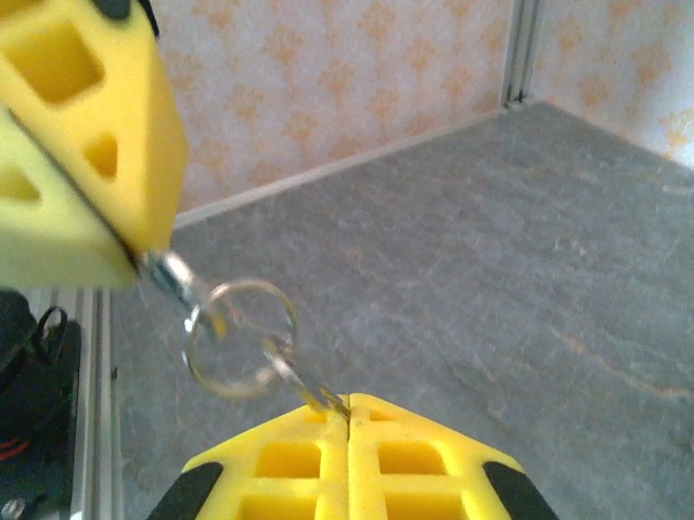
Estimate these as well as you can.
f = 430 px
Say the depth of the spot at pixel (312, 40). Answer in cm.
Around 59.0 centimeters.

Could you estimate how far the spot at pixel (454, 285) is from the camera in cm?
The spot at pixel (454, 285) sits about 44.1 centimeters away.

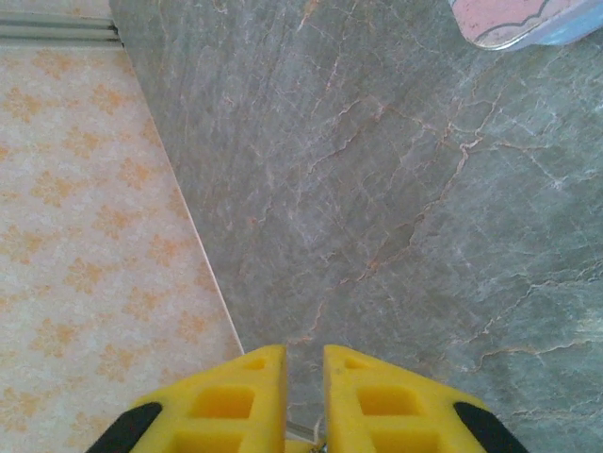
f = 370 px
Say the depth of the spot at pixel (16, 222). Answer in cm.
Around 53.4 centimeters.

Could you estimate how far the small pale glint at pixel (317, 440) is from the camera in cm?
The small pale glint at pixel (317, 440) sits about 46.1 centimeters away.

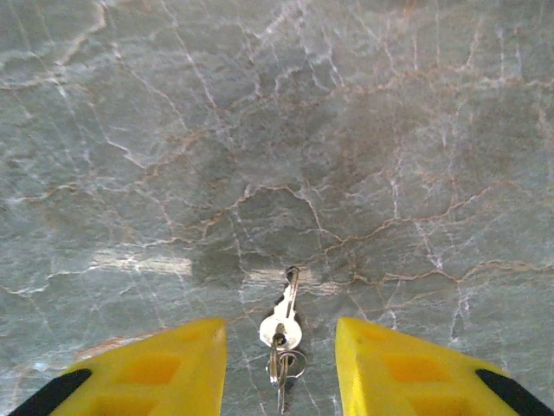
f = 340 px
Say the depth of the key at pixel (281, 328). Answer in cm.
Around 11.3 centimeters.

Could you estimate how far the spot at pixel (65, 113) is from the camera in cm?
The spot at pixel (65, 113) sits about 9.2 centimeters away.

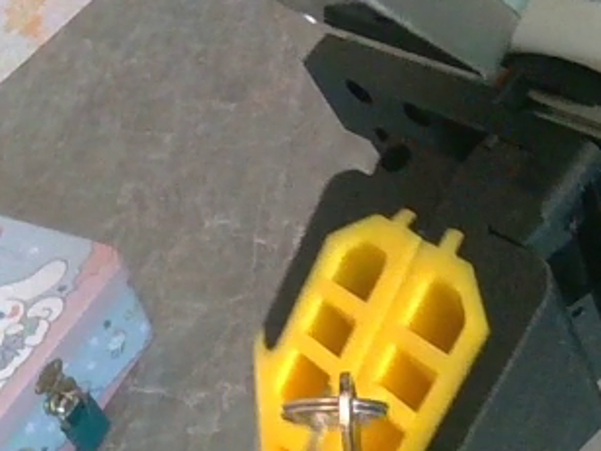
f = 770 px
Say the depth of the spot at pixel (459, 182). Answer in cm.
Around 13.1 centimeters.

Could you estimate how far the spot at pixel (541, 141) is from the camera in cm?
The spot at pixel (541, 141) sits about 12.6 centimeters away.

